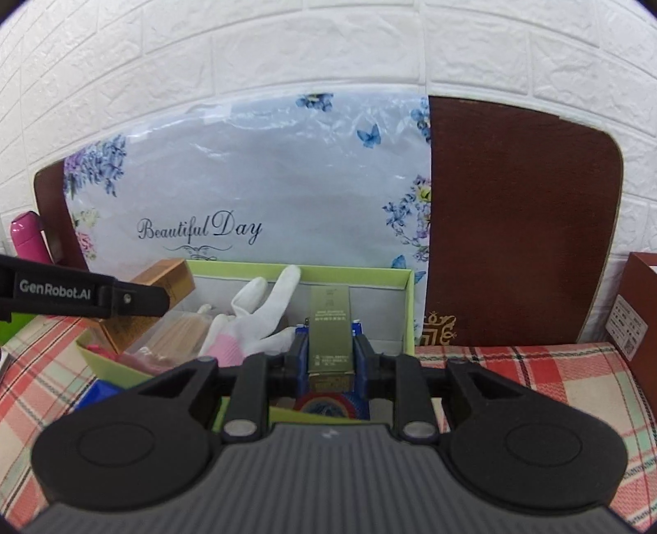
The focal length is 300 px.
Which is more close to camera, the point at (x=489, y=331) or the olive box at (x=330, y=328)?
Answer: olive box at (x=330, y=328)
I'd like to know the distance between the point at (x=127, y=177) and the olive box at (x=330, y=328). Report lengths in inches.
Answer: 12
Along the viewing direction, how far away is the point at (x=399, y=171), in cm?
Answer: 24
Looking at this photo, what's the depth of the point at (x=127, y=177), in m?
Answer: 0.29
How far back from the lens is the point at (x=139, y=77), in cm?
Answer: 26
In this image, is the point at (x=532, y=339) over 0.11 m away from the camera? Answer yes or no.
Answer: Yes.
